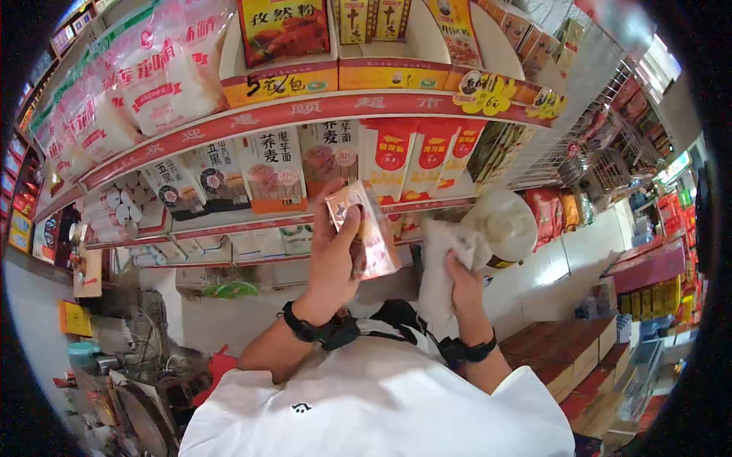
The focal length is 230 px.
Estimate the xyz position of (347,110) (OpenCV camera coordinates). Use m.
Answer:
(-0.013, -0.134, 0.260)

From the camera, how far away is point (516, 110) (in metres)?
0.27

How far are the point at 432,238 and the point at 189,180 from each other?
0.55m

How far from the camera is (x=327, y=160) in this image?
51.1 cm

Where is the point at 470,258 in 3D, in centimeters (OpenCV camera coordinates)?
(16.1, 5.2, 30.8)

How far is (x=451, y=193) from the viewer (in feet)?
1.99

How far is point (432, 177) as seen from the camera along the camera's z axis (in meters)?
0.51

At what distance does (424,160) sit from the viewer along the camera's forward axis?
46.1 centimetres

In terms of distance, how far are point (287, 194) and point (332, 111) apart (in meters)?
0.30

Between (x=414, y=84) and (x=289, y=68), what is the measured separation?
0.451ft

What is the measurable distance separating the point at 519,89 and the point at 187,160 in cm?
65.3

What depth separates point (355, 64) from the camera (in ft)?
0.65

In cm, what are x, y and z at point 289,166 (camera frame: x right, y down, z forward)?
(-14.6, -11.8, 47.6)

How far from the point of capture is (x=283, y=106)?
232mm

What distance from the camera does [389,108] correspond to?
0.26 meters

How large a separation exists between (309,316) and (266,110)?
0.26 metres

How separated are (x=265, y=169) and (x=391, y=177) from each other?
0.27 meters

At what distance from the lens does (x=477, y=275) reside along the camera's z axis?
30.8 centimetres
